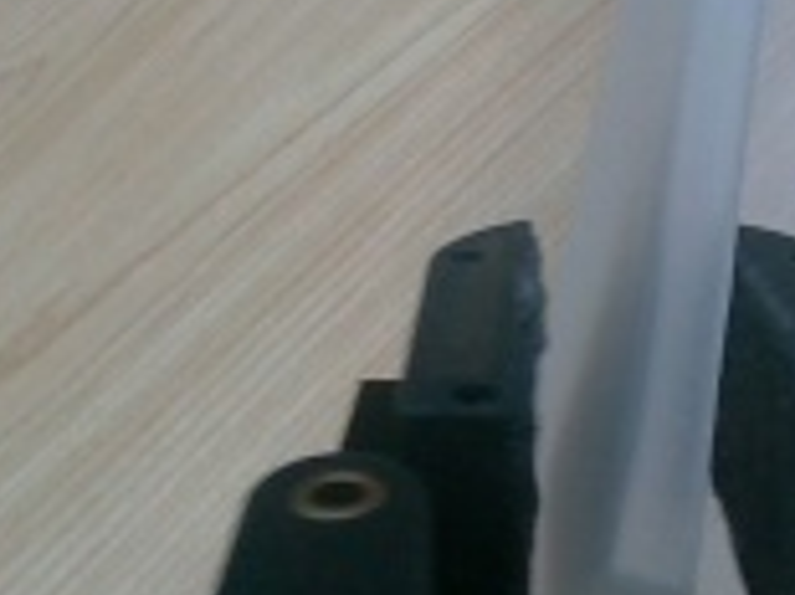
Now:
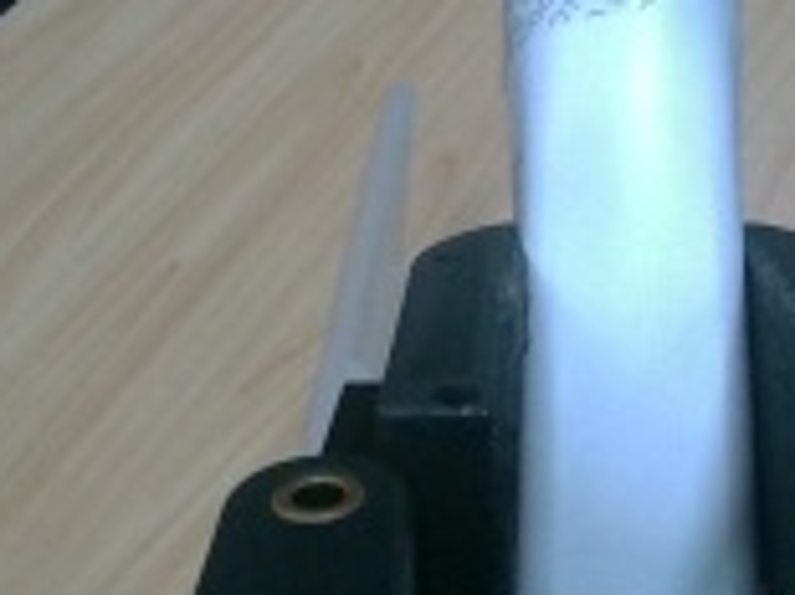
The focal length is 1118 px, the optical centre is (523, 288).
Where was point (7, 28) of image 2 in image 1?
out of view
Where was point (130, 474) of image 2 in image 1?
[270, 47]
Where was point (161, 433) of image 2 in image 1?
out of view
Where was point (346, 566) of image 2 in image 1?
on the gripper
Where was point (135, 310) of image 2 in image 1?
out of view
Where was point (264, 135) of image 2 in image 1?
out of view
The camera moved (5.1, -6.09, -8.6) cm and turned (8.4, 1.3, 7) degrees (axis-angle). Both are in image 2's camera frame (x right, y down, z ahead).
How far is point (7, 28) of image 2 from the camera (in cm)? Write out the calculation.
Same point in image 1: out of view, so can't triangulate
Depth by eye ≈ 46.8 cm
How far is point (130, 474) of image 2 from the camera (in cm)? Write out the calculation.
Same point in image 1: (270, 47)
Lens distortion: small
Corrected for the turn = (270, 47) rotated by (-8.4, -1.3, -7) degrees = (231, 247)
Disparity in y = 247 - 474 = -227 px
Pixels from centre = 247 - 288 = -41 px
Depth = (focal length * move down - pixels from centre * move ahead) / disparity = (1118 * (-6.09) - (-41) * (-8.6)) / (-227) = (-6808.62 - 352.6) / (-227) = -7161.22 / (-227) = 31.5 cm
